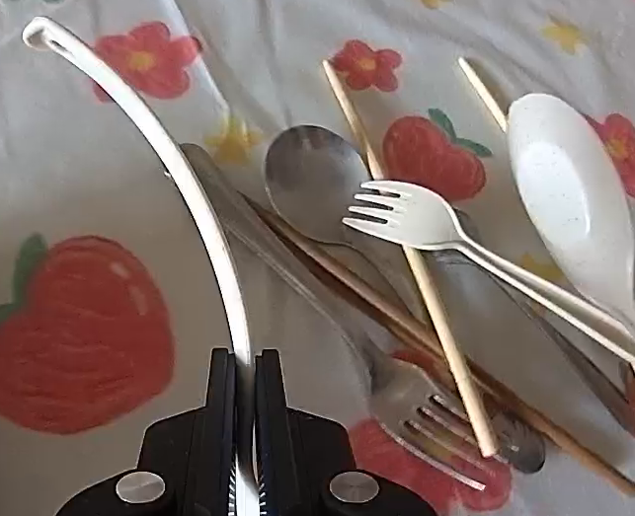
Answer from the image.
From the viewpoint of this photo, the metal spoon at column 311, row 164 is 24 cm away.
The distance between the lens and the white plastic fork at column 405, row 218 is 23 cm.
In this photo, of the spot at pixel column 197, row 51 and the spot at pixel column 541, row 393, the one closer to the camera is the spot at pixel column 541, row 393.
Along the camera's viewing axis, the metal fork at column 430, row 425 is 21 cm out.
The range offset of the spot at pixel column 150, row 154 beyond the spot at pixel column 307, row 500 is 17 cm.
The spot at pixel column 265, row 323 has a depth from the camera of 22 cm.
